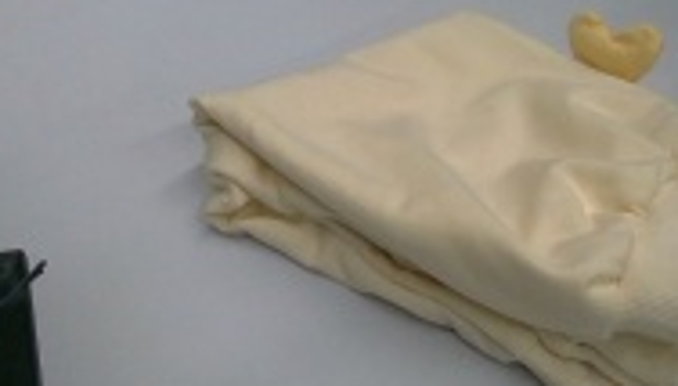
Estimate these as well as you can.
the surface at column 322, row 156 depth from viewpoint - 28.8 cm.
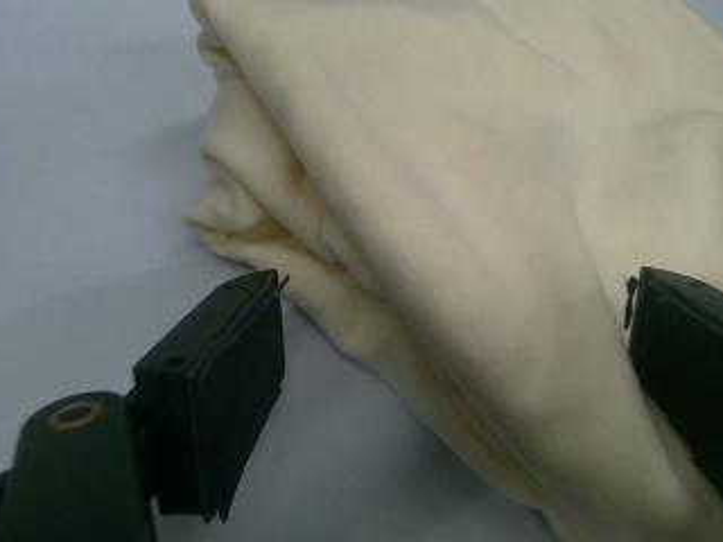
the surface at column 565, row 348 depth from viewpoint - 7.4 cm.
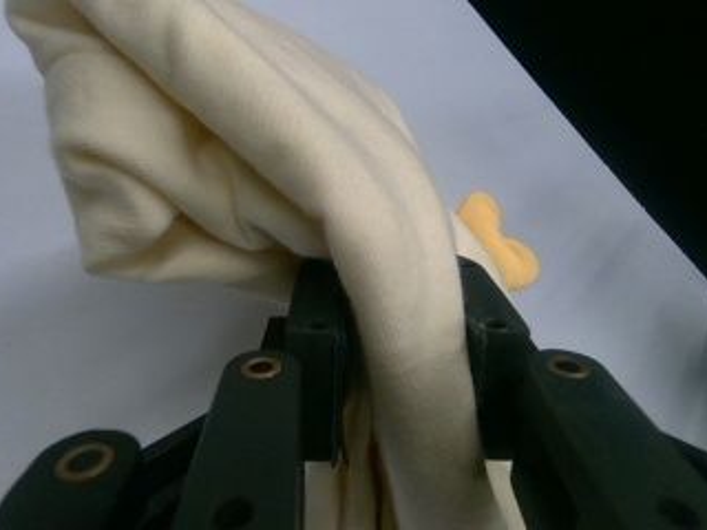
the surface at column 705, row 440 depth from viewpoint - 30.2 cm.
